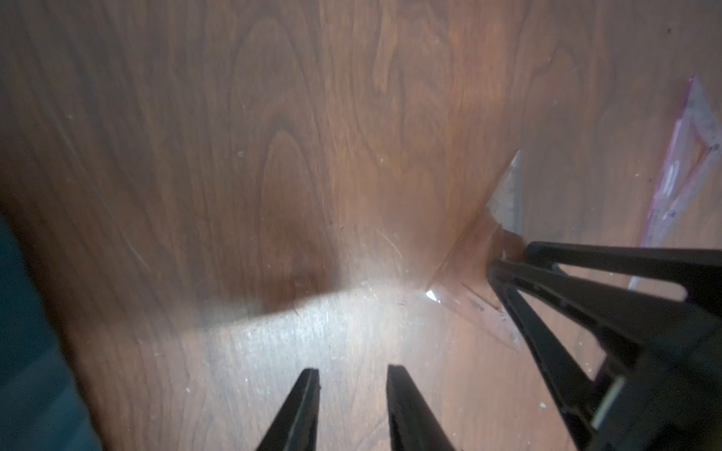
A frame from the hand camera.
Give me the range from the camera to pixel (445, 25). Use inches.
Measured from the camera, pixel (445, 25) is 4.5 inches away.
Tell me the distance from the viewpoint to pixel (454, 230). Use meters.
Along the camera's viewing axis, pixel (454, 230) is 0.137 meters out.
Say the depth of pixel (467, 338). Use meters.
The z-distance from the camera to pixel (467, 338) is 0.156 meters.
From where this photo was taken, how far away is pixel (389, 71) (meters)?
The camera sees pixel (389, 71) at a depth of 0.112 meters.
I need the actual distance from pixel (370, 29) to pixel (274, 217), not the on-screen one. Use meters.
Pixel (274, 217) lies at a distance from pixel (370, 29) of about 0.086 meters.
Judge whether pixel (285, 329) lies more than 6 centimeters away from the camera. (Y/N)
Y
